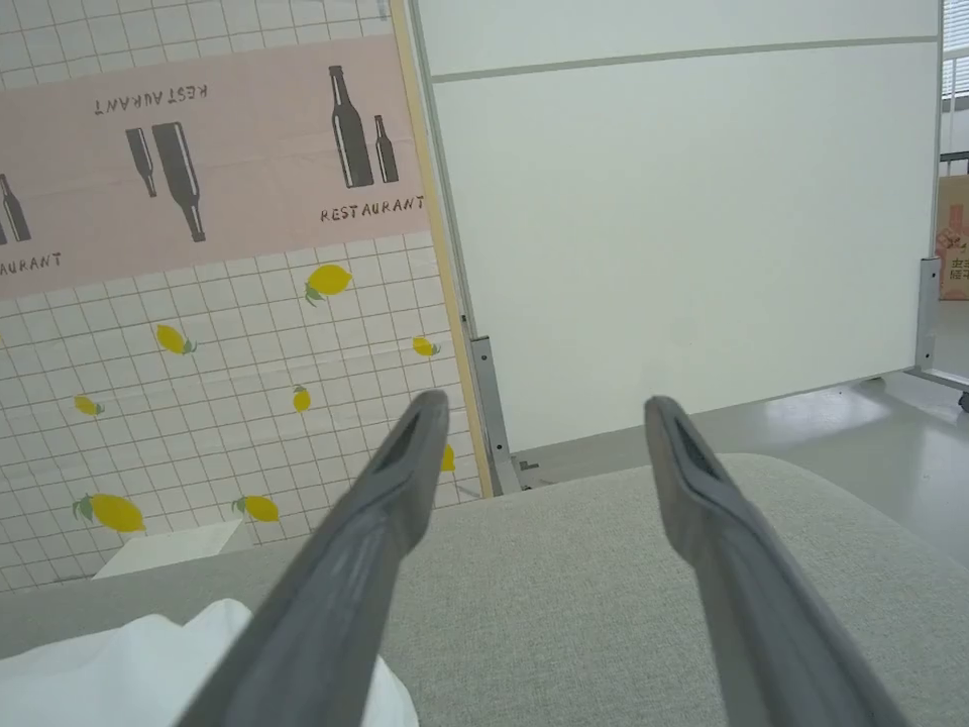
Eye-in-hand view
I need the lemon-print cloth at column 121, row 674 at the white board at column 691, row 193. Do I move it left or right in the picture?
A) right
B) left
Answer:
A) right
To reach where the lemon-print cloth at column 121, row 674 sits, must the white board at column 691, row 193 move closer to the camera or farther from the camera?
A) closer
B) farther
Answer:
A) closer
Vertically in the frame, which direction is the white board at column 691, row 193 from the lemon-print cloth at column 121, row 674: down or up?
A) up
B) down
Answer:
A) up
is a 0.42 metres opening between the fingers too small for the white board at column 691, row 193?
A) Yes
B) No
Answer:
A) Yes
